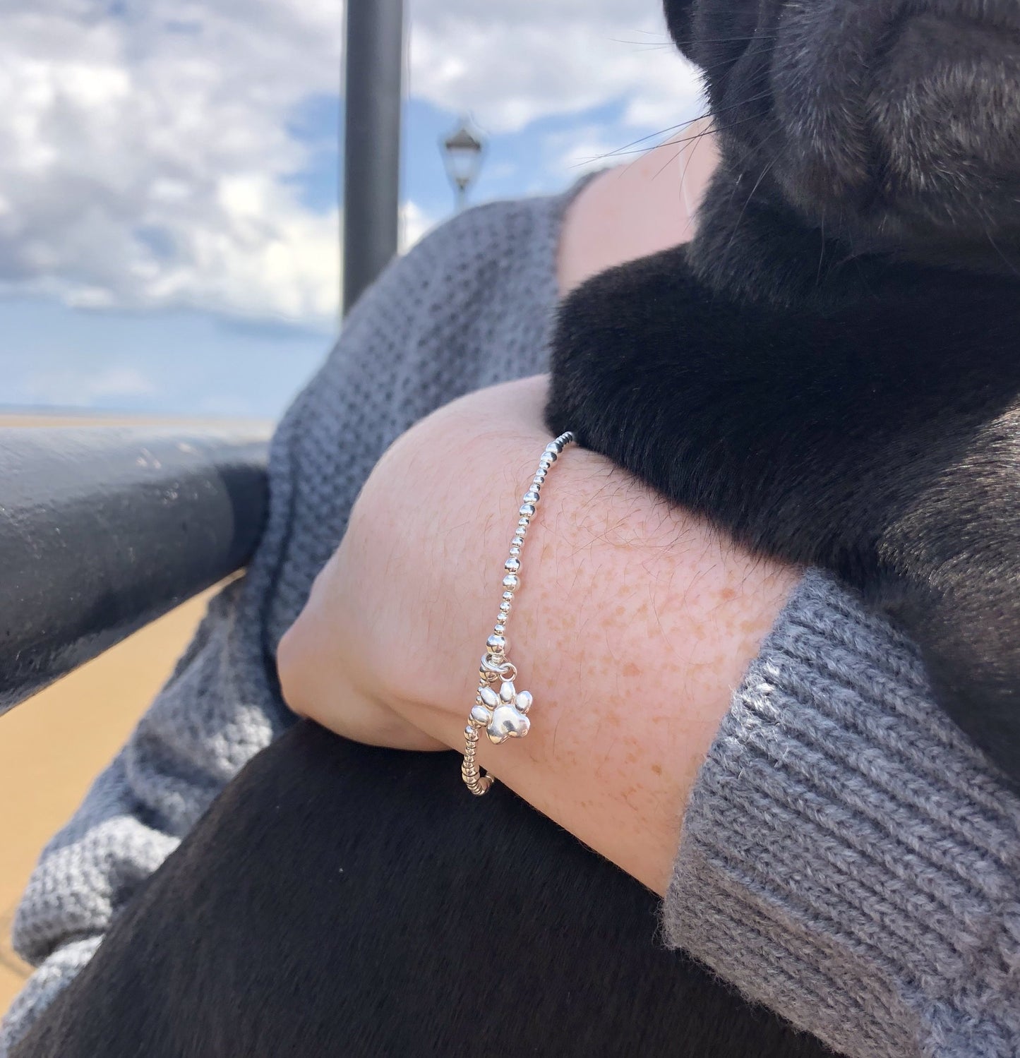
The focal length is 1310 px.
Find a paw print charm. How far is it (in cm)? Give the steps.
Location: (502, 712)
Edge pixels: (477, 726), (529, 694)
Size in the image = sqrt((529 - 477)**2 + (726 - 694)**2) = 61 px
Physical size ~ 1.1 cm
Depth = focal length * physical size / size in the image = 1310 * 1.1 / 61 = 23.6 cm
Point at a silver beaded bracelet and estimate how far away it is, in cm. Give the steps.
Location: (495, 661)
Edge pixels: (476, 795), (549, 442)
Size in the image = sqrt((549 - 476)**2 + (795 - 442)**2) = 360 px
Physical size ~ 6.4 cm
Depth = focal length * physical size / size in the image = 1310 * 6.4 / 360 = 23.3 cm
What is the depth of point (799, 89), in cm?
23.5
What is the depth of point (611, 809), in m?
0.221
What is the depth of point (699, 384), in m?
0.237
